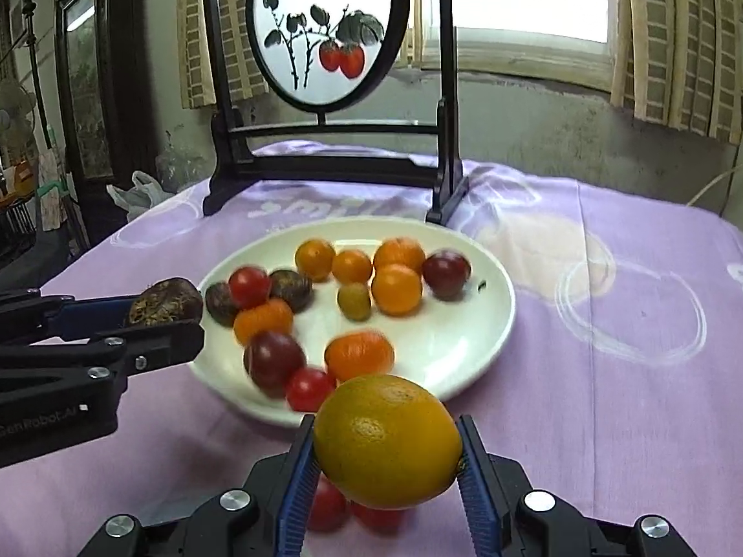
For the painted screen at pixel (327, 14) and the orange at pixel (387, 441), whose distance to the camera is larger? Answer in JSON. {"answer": "painted screen"}
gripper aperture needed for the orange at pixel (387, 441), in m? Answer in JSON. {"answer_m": 0.037}
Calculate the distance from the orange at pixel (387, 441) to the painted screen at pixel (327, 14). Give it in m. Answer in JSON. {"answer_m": 0.476}
